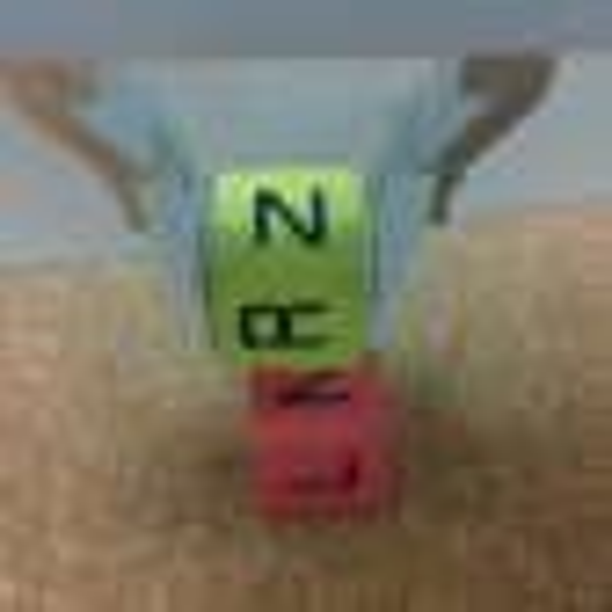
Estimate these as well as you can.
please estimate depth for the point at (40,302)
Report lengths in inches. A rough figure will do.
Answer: 11 in
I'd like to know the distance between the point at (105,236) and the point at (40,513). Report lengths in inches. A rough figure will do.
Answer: 5 in
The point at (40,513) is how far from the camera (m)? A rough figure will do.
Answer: 0.22 m
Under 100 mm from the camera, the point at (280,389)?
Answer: no
